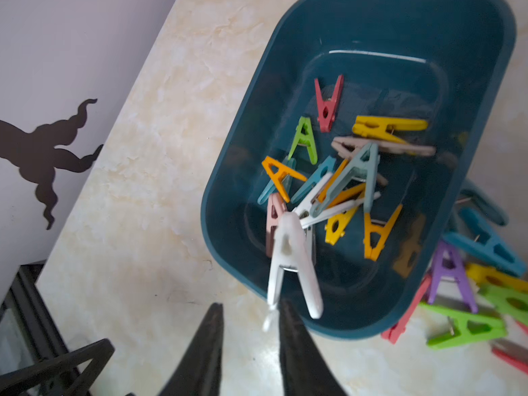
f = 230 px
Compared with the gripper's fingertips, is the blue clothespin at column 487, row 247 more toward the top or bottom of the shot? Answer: Top.
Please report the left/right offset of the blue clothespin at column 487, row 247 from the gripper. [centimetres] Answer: Right: 16.7 centimetres.
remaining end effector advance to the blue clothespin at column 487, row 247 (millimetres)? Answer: Around 67 millimetres.
